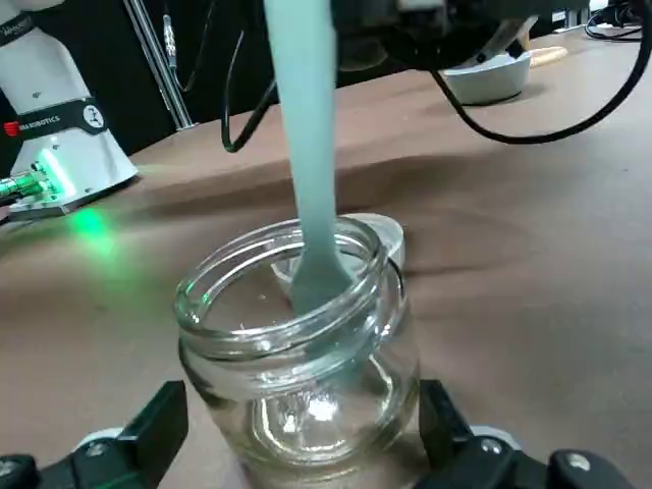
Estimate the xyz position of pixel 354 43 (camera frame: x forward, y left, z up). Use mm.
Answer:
(255, -17, 132)

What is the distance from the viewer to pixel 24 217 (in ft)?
2.17

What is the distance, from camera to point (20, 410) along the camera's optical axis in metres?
0.22

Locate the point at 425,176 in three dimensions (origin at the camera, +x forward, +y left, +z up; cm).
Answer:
(37.1, -9.2, 6.5)

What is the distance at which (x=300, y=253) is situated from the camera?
16.7cm

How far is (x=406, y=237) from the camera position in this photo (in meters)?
0.28

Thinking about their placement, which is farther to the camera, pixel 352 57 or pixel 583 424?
pixel 352 57

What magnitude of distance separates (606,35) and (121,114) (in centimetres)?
116.7

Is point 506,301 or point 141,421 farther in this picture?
point 506,301

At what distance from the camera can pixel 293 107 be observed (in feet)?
0.41

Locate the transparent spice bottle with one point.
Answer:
(301,351)

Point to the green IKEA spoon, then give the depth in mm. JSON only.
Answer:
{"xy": [308, 153], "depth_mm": 130}

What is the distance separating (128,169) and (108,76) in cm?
55.9

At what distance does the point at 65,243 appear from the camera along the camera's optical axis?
1.570ft

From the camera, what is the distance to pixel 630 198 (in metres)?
0.25

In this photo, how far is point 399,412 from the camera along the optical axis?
0.14 m

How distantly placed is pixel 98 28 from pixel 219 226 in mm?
1030

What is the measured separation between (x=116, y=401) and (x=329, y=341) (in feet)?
0.50

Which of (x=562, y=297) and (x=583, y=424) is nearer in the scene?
(x=583, y=424)
